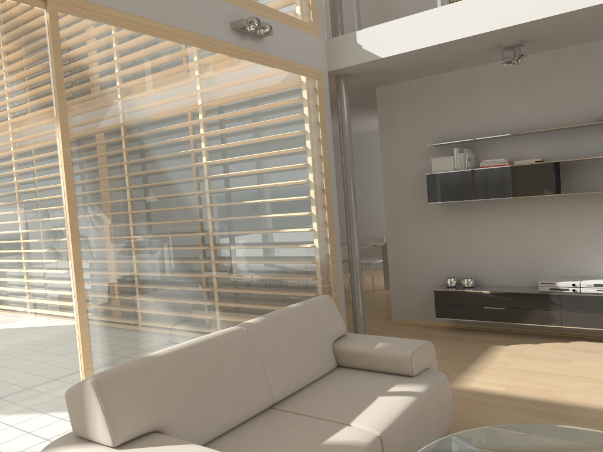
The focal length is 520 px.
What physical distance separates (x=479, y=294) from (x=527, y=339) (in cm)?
60

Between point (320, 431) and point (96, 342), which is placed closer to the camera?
point (320, 431)

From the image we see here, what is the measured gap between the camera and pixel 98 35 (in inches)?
119

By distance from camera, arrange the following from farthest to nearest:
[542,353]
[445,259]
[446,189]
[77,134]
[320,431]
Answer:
[445,259] → [446,189] → [542,353] → [77,134] → [320,431]

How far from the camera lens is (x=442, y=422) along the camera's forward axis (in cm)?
289

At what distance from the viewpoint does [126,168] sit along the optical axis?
313 cm

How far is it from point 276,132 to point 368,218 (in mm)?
6305

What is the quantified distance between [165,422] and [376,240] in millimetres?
6625

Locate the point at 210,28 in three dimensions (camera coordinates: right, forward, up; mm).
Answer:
(-653, 3750, 1419)

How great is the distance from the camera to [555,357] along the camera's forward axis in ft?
14.4

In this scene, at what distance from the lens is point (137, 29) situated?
323cm

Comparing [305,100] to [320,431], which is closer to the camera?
[320,431]

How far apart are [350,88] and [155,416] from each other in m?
4.55

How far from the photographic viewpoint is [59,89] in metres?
2.81

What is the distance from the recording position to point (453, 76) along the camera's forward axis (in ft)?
17.8

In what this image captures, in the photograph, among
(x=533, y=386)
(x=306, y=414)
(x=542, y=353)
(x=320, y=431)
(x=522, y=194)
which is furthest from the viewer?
(x=522, y=194)

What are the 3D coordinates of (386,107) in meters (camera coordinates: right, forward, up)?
(0.95, 5.89, 1.33)

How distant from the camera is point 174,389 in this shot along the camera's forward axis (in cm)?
227

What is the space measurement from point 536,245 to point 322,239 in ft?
6.93

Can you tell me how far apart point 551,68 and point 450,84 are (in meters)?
0.96

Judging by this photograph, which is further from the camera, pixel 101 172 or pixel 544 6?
pixel 544 6

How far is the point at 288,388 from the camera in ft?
9.17

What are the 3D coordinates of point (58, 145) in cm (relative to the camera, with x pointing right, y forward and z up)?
(-131, 282, 43)
